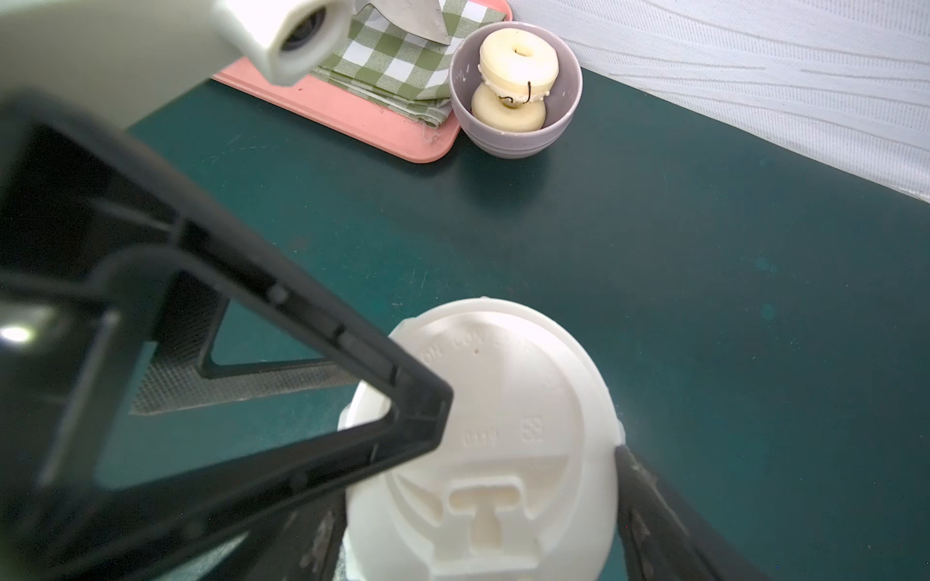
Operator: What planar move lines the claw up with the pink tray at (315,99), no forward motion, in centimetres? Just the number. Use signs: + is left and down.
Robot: 17.0, -9.9
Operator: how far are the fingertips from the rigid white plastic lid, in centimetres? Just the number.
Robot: 1.3
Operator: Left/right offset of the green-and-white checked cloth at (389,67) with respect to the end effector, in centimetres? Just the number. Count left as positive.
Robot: 9.3
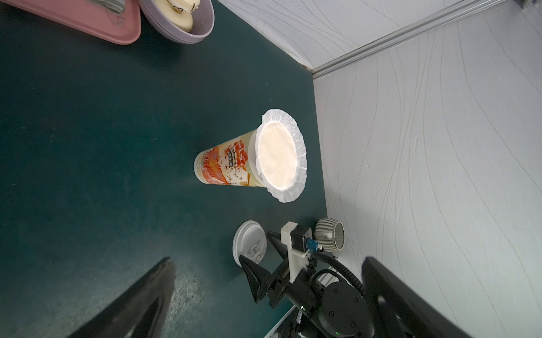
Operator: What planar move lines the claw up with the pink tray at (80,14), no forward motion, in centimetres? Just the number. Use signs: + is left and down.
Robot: 23.4, -13.8
